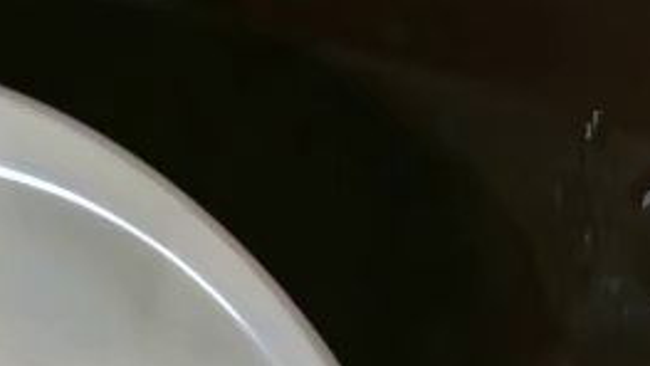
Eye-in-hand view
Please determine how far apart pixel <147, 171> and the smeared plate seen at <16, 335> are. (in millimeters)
38 mm.
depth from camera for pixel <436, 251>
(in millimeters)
115 mm.
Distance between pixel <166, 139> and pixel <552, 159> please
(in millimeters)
57 mm.
